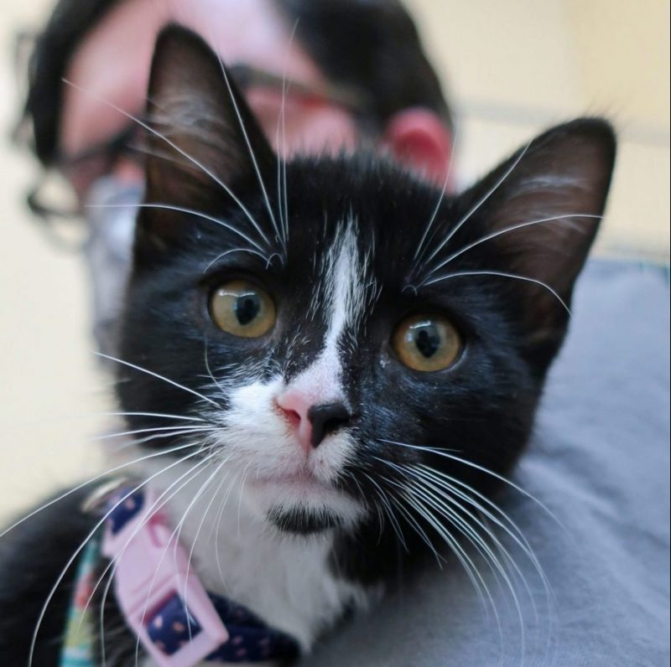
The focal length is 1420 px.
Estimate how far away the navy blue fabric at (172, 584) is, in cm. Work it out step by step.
Edge pixels: (122, 486), (290, 661)
Real size ≈ 4.5 cm
Size in pixels = √((290 − 122)² + (661 − 486)²) = 243 px
Distance from the camera = focal length × real size ÷ size in pixels = 1420 × 4.5 ÷ 243 = 26.3 cm
